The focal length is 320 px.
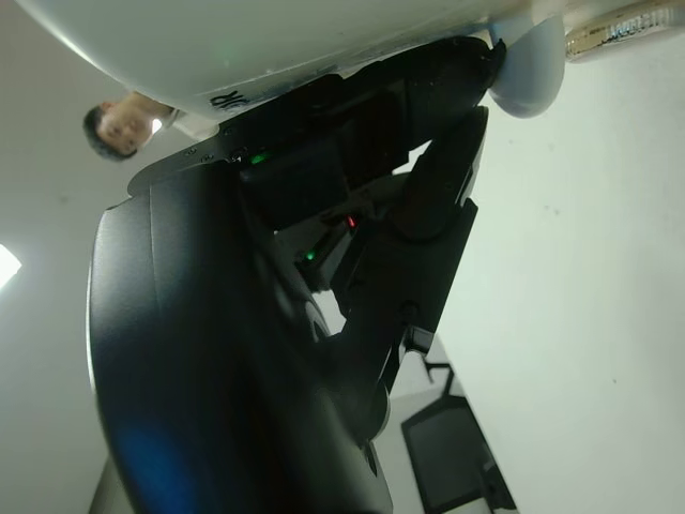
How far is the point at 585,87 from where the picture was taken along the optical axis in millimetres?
101

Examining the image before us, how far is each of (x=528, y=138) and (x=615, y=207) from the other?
43 mm

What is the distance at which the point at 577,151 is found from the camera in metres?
0.112

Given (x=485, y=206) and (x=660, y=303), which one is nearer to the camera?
(x=660, y=303)

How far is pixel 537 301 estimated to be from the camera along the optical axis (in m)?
0.167

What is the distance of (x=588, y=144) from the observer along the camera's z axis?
0.352ft

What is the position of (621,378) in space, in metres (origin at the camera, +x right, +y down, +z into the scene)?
(0.122, 0.055, 0.132)

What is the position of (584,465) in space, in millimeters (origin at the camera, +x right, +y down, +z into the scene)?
(151, 131, 187)

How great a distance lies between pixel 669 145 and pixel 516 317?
5.22 inches

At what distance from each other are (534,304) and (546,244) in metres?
0.043

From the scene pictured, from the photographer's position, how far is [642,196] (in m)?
0.097

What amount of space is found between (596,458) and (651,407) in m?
0.076

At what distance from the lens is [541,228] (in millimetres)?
144

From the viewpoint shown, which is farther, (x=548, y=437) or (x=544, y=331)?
(x=548, y=437)

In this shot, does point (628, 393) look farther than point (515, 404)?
No

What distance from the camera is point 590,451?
17.6cm

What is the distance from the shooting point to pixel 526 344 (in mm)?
198

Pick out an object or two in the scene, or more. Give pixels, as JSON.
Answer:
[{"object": "white rounded lever knob", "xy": [530, 64]}]
